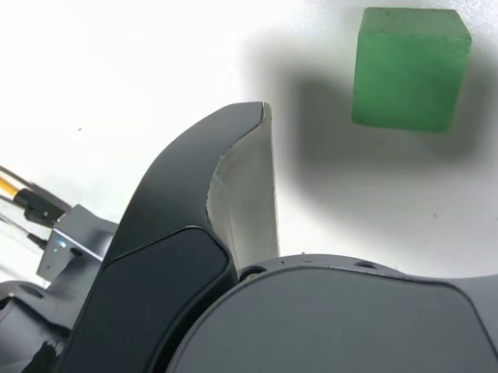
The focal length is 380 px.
Is the green cube small enough across to fit a 7cm opening? True or false?
true

